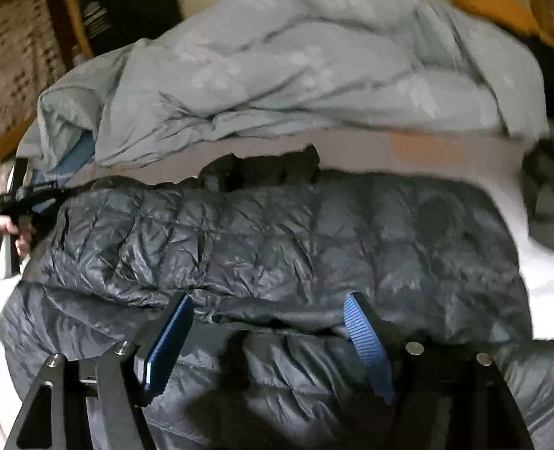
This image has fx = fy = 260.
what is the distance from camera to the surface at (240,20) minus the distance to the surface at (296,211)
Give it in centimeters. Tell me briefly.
16.7 cm behind.

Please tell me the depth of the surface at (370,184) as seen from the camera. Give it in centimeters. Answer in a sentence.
Its depth is about 23.6 cm.

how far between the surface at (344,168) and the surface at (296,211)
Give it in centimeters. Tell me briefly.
Around 13.1 cm, point to point.

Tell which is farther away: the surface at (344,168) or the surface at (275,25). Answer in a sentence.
The surface at (275,25) is further.

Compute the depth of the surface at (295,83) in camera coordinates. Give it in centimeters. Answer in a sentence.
The depth is 37.6 cm.

